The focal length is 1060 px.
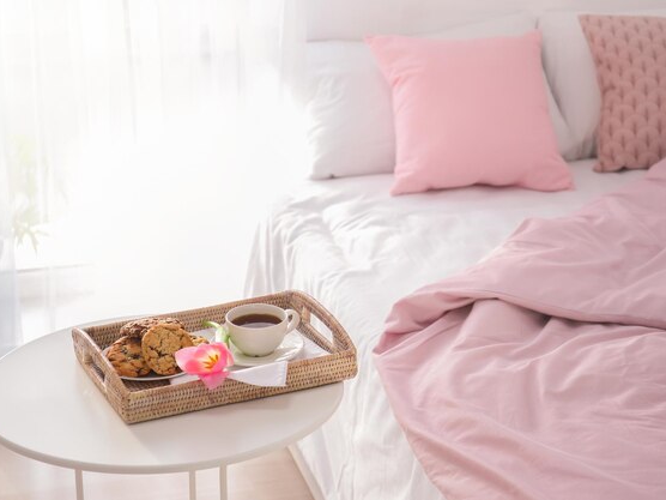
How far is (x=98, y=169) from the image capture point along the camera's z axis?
2.63 meters

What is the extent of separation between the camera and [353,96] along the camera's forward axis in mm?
2571

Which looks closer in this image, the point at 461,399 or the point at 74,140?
the point at 461,399

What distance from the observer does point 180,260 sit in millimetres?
2782

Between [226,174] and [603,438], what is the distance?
1.63 m

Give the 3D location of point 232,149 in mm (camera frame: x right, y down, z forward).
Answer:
(-259, -261, 2732)

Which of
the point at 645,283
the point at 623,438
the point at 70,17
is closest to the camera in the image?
the point at 623,438

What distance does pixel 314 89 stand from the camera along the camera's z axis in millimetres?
2634

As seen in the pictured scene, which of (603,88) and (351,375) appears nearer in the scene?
(351,375)

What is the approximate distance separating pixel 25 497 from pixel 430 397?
1097 mm

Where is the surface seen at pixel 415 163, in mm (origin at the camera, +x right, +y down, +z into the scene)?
(188, -198, 2422)

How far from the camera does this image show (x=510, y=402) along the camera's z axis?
1418mm

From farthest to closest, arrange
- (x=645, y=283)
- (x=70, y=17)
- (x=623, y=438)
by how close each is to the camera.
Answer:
(x=70, y=17) > (x=645, y=283) > (x=623, y=438)

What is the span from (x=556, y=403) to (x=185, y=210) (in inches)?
60.6

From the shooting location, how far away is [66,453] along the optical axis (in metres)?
1.33

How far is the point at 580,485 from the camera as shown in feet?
3.93

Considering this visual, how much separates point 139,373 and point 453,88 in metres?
1.23

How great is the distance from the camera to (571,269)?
5.67 ft

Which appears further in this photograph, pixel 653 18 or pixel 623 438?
pixel 653 18

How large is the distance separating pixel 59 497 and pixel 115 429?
900 mm

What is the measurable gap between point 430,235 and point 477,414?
81 cm

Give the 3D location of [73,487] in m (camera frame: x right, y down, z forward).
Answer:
(-0.55, 0.50, 2.23)

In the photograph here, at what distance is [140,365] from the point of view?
1.49m
